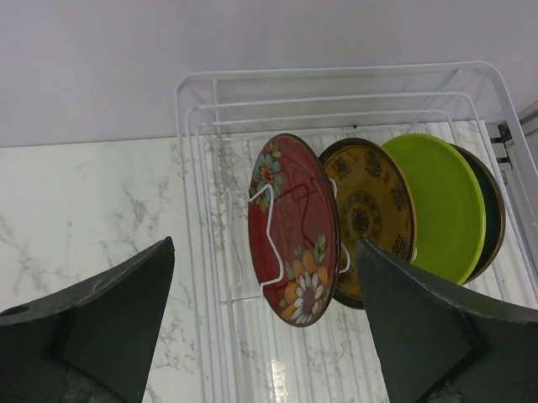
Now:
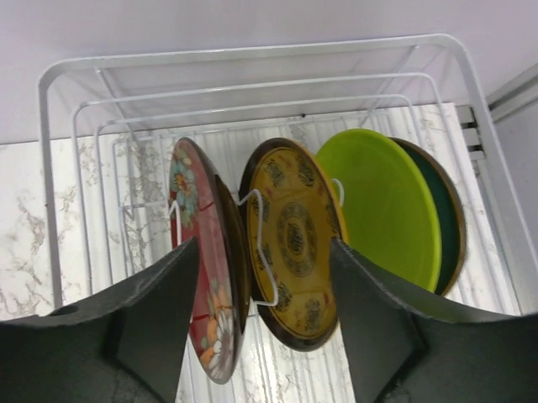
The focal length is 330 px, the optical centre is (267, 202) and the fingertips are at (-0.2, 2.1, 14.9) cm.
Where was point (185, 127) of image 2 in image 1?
[256, 132]
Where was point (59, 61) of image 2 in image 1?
[191, 73]
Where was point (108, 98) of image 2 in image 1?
[213, 104]
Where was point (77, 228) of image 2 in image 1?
[169, 211]
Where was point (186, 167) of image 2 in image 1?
[273, 159]
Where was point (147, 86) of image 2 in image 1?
[241, 96]
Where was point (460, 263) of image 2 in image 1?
[498, 246]
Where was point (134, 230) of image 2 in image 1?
[215, 215]
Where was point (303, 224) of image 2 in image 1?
[368, 207]
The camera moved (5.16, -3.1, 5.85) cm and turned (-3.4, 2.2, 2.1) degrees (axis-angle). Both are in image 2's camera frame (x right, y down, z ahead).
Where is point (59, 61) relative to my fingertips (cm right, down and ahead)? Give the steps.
In image 1: (191, 73)
Lens distortion: small
Without the rotation = (191, 73) rotated by (3.4, -2.2, -2.1) degrees = (170, 52)
Parallax in x = 170 - 59 = 111 px
Pixels from centre = 170 - 267 = -97 px
Depth = (focal length * move right - pixels from centre * move ahead) / parallax = (330 * 5.16 - (-97) * 5.85) / 111 = (1702.8 - (-567.45)) / 111 = 2270.25 / 111 = 20.5 cm
Right of the camera: about -13.1 cm
Down from the camera: about -8.9 cm
From the fingertips = (right, down, depth) - fingertips = (-13.1, -8.9, 20.5) - (-0.2, 2.1, 14.9) = (-12.9, -11.0, 5.6) cm
Between the fingers? no
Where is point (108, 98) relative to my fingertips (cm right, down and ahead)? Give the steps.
In image 1: (213, 104)
Lens distortion: small
Without the rotation = (213, 104) rotated by (3.4, -2.2, -2.1) degrees = (195, 84)
Parallax in x = 195 - 108 = 87 px
Pixels from centre = 195 - 267 = -72 px
Depth = (focal length * move right - pixels from centre * move ahead) / parallax = (330 * 5.16 - (-72) * 5.85) / 87 = (1702.8 - (-421.2)) / 87 = 2124 / 87 = 24.4 cm
Right of the camera: about -11.9 cm
Down from the camera: about -7.8 cm
From the fingertips = (right, down, depth) - fingertips = (-11.9, -7.8, 24.4) - (-0.2, 2.1, 14.9) = (-11.7, -9.9, 9.5) cm
Between the fingers? no
